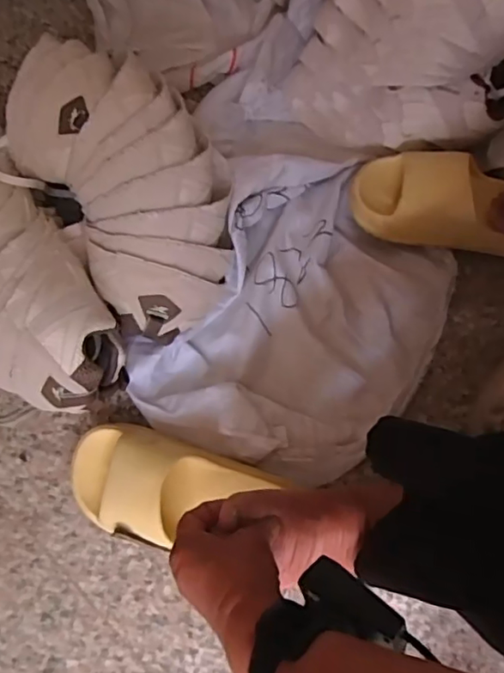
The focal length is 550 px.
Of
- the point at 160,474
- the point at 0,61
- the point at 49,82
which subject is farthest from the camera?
the point at 0,61

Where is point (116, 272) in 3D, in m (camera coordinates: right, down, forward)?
(-0.138, -0.066, 0.554)

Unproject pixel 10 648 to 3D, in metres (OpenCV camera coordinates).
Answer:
(-0.232, 0.299, 0.539)

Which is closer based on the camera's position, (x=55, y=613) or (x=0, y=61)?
(x=55, y=613)

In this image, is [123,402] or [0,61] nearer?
[123,402]

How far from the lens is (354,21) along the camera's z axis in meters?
0.593

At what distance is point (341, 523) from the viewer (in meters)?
0.467

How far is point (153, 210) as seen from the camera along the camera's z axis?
0.552 metres

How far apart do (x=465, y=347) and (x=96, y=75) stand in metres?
0.496

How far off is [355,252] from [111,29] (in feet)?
1.599

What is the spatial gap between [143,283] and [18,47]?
50.0cm

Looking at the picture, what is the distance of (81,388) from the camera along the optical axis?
515mm

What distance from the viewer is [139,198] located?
549 millimetres

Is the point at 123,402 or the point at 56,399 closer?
the point at 56,399

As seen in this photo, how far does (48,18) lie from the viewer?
0.804 meters

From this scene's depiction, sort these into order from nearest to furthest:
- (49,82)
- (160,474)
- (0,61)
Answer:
(160,474)
(49,82)
(0,61)

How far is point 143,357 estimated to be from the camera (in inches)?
23.20

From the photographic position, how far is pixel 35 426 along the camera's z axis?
608 millimetres

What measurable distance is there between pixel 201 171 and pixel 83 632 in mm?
468

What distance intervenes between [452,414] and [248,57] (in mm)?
517

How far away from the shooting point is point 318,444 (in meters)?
0.578

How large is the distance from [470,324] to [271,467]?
27.5 cm

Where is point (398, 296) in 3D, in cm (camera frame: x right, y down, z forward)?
(16.6, -4.5, 62.6)
